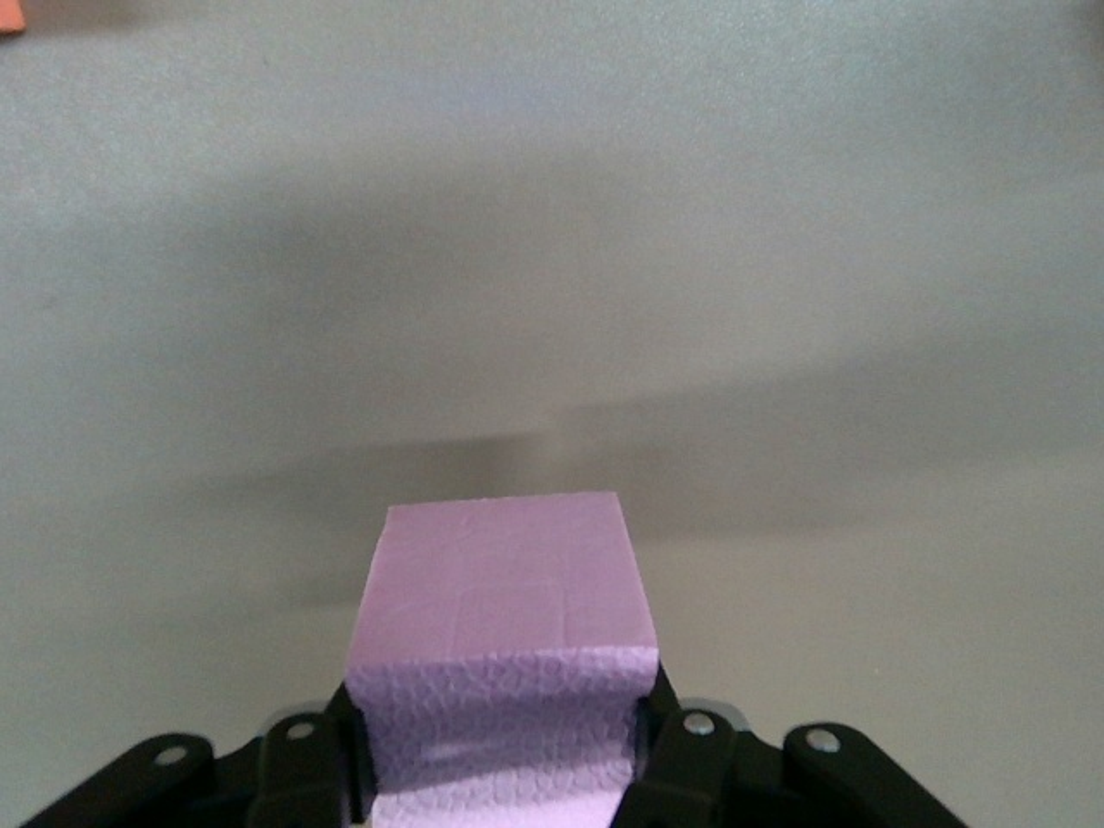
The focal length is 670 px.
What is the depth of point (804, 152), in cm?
20.2
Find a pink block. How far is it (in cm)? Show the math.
Position in the image: (504, 654)
Opposite edges: (349, 660), (658, 660)
Apparent size = 658 - 349 = 309 px
Actual size: about 5.5 cm
Depth = focal length * actual size / apparent size = 670 * 5.5 / 309 = 11.9 cm
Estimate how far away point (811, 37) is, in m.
0.19
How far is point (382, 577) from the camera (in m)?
0.14
